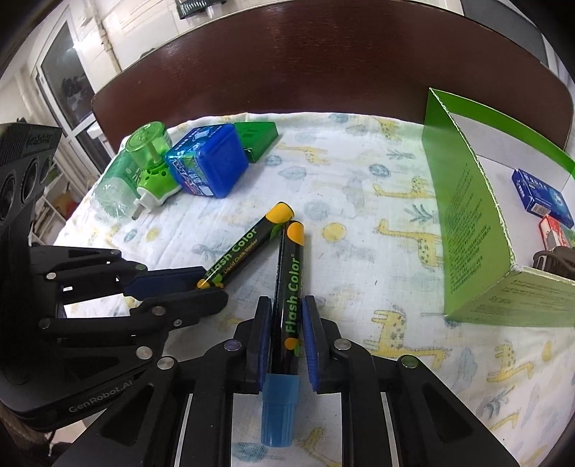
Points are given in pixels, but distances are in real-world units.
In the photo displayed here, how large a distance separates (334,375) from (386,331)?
0.059 m

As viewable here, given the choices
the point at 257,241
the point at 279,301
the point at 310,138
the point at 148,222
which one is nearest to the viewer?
the point at 279,301

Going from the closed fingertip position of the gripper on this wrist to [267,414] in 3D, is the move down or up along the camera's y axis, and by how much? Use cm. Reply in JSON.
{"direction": "down", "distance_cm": 4.4}

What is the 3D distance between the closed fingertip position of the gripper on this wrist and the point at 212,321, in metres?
0.050

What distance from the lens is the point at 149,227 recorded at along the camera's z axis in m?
0.195

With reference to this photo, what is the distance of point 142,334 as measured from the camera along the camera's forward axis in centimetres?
7.7

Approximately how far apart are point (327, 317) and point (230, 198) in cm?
13.3

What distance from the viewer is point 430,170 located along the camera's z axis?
172mm

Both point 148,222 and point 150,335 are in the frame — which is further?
point 148,222

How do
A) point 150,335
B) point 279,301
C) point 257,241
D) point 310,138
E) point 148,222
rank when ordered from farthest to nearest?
point 310,138 → point 148,222 → point 257,241 → point 279,301 → point 150,335

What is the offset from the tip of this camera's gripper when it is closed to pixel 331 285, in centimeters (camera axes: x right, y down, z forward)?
(2.7, -1.2, 0.3)

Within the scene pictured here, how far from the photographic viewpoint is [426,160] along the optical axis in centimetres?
18.3

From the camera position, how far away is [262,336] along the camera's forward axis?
0.278 feet

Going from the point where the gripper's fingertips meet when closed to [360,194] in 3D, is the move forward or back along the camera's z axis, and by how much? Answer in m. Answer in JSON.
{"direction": "forward", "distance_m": 0.040}

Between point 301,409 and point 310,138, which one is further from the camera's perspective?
point 310,138

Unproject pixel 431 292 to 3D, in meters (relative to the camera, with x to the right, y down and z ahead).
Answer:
(0.091, 0.030, 0.115)

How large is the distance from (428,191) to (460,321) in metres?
0.113

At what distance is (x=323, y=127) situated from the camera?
22.9 centimetres

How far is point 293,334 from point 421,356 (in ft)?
0.245

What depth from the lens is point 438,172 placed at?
0.483 feet

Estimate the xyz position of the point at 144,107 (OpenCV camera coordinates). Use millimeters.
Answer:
(-242, -236, 265)

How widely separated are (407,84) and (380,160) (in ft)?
0.317

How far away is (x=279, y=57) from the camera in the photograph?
17.8 cm

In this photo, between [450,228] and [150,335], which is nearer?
[150,335]

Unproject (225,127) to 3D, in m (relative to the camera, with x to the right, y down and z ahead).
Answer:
(-0.053, -0.104, 0.170)

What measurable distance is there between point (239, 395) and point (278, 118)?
0.899ft

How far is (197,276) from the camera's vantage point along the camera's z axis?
13.5 cm
